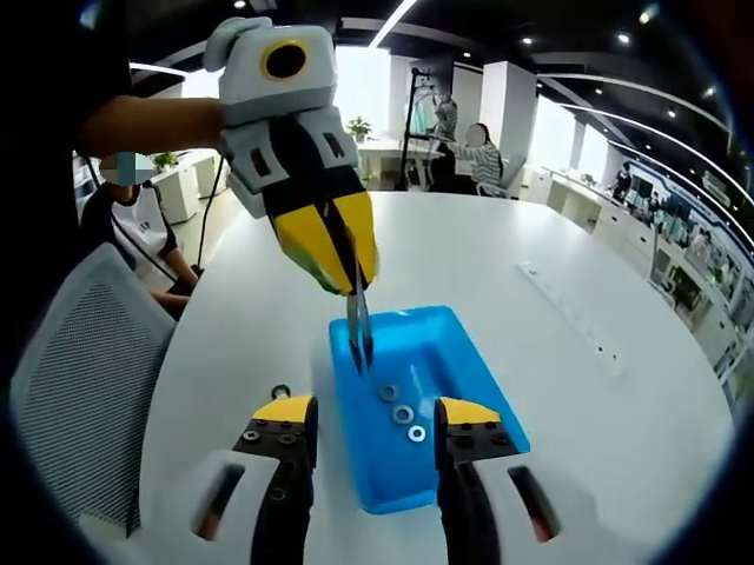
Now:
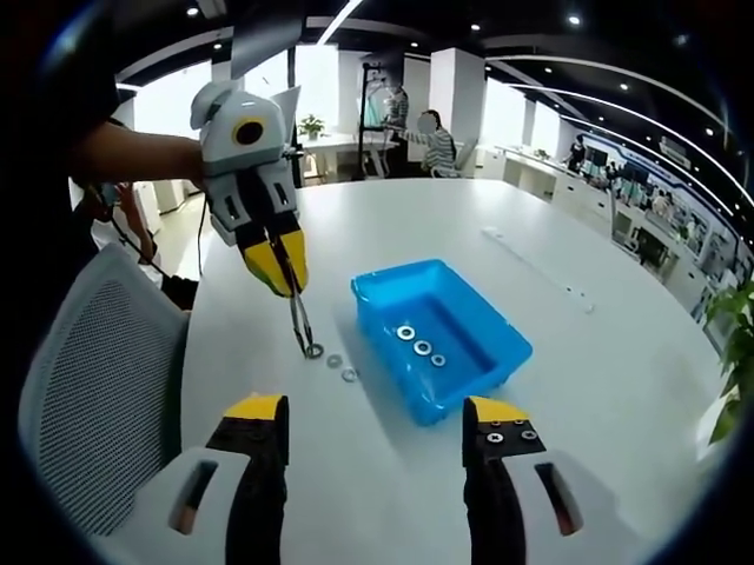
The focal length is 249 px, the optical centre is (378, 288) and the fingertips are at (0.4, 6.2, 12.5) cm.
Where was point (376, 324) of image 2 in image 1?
[350, 382]
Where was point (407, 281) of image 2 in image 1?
[403, 329]
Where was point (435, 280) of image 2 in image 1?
[439, 330]
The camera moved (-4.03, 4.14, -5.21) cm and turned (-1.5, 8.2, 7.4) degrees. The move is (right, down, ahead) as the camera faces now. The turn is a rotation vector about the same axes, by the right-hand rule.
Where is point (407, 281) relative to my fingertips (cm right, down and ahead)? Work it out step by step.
Same point in image 1: (403, 329)
Lens distortion: small
Without the rotation = (403, 329) rotated by (1.5, -8.2, -7.4) degrees = (372, 321)
Parallax in y = 321 - 281 = 40 px
Pixels from centre = 321 - 288 = 33 px
Depth = (focal length * move down - pixels from centre * move ahead) / parallax = (249 * 4.14 - 33 * (-5.21)) / 40 = (1030.86 - (-171.93)) / 40 = 1202.79 / 40 = 30.1 cm
Right of the camera: about 3.4 cm
Down from the camera: about -0.7 cm
Offset = (right, down, depth) - fingertips = (3.4, -0.7, 30.1) - (0.4, 6.2, 12.5) = (3.0, -6.9, 17.6) cm
If I closed now, would that point be between the fingertips? no
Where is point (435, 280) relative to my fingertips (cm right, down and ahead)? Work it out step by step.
Same point in image 1: (439, 330)
Lens distortion: small
Without the rotation = (439, 330) rotated by (1.5, -8.2, -7.4) degrees = (407, 317)
Parallax in y = 317 - 280 = 37 px
Pixels from centre = 317 - 288 = 29 px
Depth = (focal length * move down - pixels from centre * move ahead) / parallax = (249 * 4.14 - 29 * (-5.21)) / 37 = (1030.86 - (-151.09)) / 37 = 1181.95 / 37 = 31.9 cm
Right of the camera = (x - centre x) * depth / focal length = (435 - 378) * 31.9 / 249 = 7.3 cm
Down from the camera = (y - centre y) * depth / focal length = (280 - 288) * 31.9 / 249 = -1.0 cm
Offset = (right, down, depth) - fingertips = (7.3, -1.0, 31.9) - (0.4, 6.2, 12.5) = (6.9, -7.2, 19.4) cm
If I closed now, would that point be between the fingertips? no
